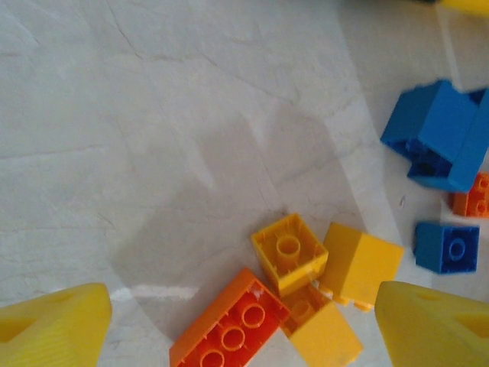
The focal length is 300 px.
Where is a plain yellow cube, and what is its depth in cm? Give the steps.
Position in the image: (316, 328)
Edges: (294, 345), (341, 314)
Size in the image = sqrt((341 - 294)**2 + (345 - 314)**2) = 56 px
True size ~ 3.1 cm
Distance from the camera = focal length * true size / size in the image = 300 * 3.1 / 56 = 16.6 cm
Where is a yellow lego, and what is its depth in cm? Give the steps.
Position in the image: (293, 256)
Edges: (274, 223), (308, 282)
Size in the image = sqrt((308 - 274)**2 + (282 - 223)**2) = 68 px
True size ~ 3.9 cm
Distance from the camera = focal length * true size / size in the image = 300 * 3.9 / 68 = 17.2 cm
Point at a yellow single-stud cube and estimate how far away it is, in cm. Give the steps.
Position in the image: (362, 261)
Edges: (342, 303), (368, 234)
Size in the image = sqrt((368 - 342)**2 + (303 - 234)**2) = 74 px
True size ~ 4.2 cm
Distance from the camera = focal length * true size / size in the image = 300 * 4.2 / 74 = 17.0 cm
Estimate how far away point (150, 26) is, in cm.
15.9
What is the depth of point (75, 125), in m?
0.153
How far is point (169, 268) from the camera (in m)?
0.170
